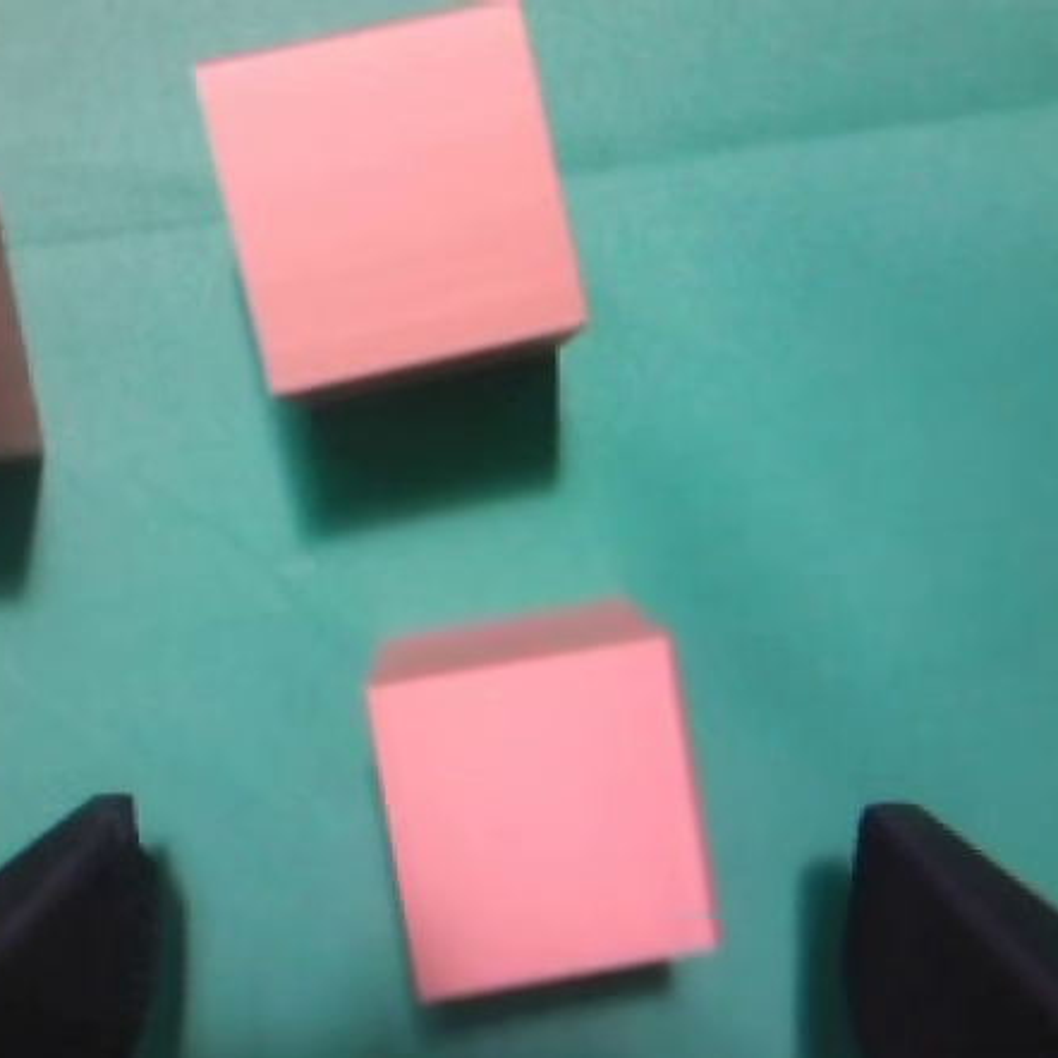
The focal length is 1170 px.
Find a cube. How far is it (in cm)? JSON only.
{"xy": [532, 736], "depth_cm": 11.0}
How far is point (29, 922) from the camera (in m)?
0.090
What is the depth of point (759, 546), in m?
0.140
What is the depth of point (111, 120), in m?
0.133
